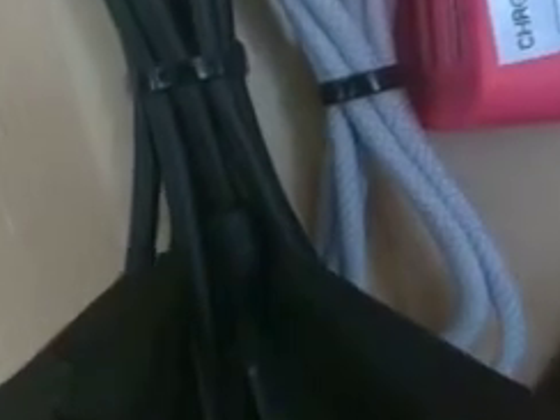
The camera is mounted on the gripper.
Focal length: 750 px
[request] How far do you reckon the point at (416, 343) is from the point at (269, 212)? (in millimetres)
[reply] ~34 mm
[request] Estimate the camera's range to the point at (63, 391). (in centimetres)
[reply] 6.4 cm, roughly.
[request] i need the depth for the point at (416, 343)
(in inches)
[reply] That's 3.2 in.
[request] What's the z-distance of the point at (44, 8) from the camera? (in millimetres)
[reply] The depth is 118 mm.
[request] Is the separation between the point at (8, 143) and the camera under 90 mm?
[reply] no
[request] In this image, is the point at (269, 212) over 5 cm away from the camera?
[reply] yes
